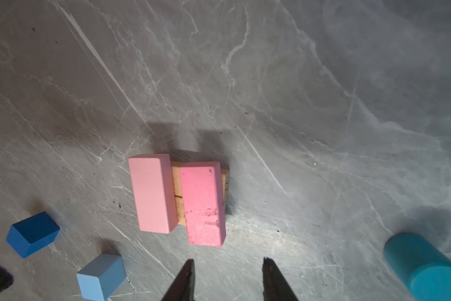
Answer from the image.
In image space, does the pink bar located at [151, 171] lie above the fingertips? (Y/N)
Y.
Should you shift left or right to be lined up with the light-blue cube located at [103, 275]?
Left.
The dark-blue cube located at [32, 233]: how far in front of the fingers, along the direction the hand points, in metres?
0.095 m.
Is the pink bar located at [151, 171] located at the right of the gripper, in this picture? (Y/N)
N.
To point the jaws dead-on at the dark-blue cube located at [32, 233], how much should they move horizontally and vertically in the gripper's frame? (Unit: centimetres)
22.1 cm to the left; 7.5 cm down.
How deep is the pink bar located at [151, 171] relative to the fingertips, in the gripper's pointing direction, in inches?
2.6 in.
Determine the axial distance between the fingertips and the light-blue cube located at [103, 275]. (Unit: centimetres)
6.3 cm.
